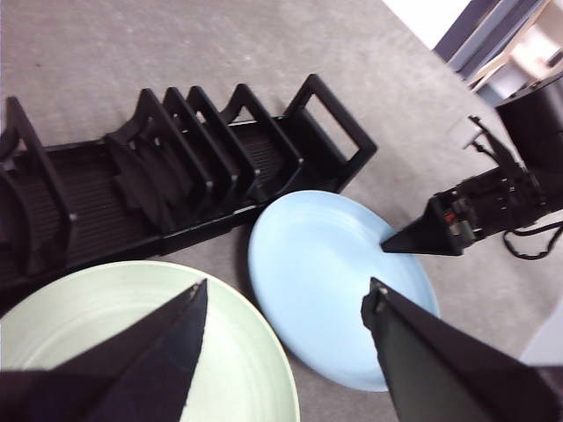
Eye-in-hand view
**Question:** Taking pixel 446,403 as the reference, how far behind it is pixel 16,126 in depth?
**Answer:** 0.182 meters.

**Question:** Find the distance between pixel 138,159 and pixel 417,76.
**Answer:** 0.632 meters.

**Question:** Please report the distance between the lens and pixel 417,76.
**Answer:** 0.797 meters.

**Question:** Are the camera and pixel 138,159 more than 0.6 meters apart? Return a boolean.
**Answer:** False

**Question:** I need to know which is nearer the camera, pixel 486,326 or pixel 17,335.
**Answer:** Pixel 17,335.

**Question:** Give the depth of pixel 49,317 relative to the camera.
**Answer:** 0.256 meters.

